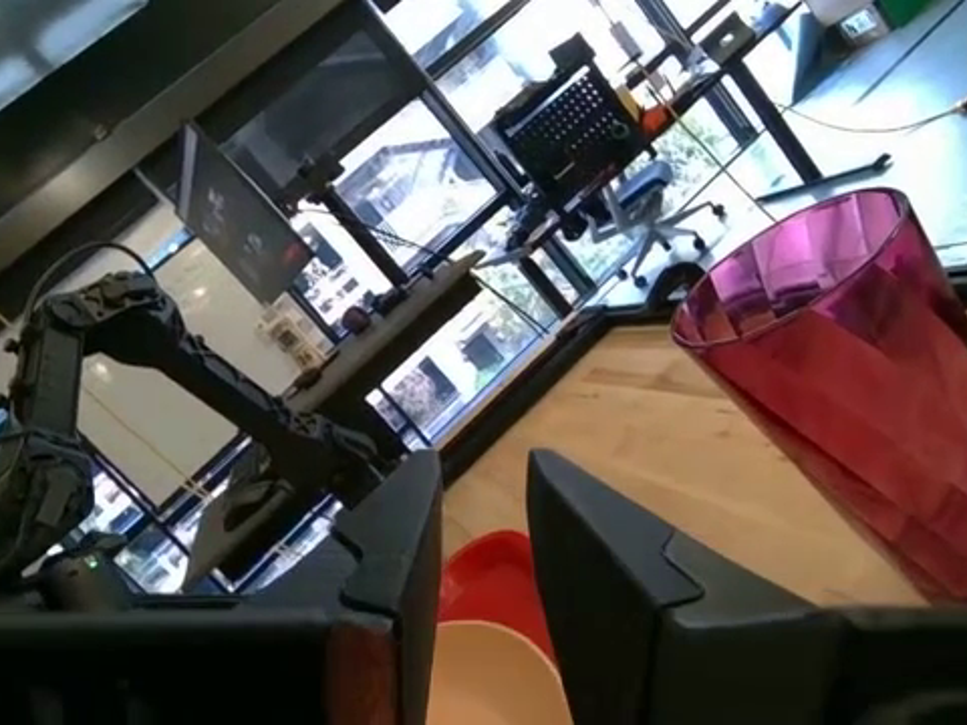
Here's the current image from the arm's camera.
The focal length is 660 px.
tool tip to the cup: 17.3 centimetres.
